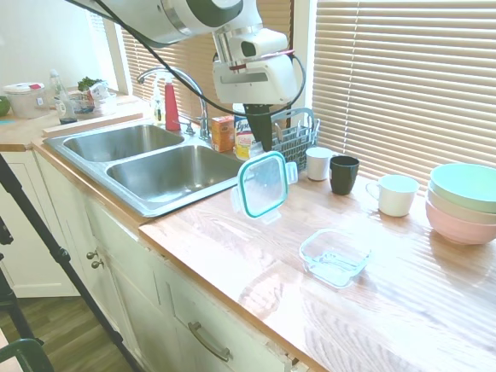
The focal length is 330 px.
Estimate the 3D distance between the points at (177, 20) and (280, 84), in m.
0.175
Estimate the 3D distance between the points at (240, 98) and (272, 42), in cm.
13.5
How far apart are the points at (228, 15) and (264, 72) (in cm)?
10.1
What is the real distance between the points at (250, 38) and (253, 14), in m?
0.049
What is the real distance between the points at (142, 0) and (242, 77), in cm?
19.0
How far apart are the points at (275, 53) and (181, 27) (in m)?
0.149
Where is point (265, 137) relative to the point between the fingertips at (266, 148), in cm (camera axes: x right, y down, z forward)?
-0.3, -1.6, -2.5
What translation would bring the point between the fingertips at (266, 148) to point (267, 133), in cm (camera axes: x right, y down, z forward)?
0.2, -2.4, -2.5
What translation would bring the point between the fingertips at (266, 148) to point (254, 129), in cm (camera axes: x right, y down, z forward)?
-2.3, -3.4, -2.0
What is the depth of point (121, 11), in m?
0.478
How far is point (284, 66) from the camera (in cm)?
53.7
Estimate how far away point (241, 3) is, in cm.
49.5
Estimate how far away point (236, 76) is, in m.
0.611
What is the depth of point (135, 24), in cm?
50.0
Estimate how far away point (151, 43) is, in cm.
53.9
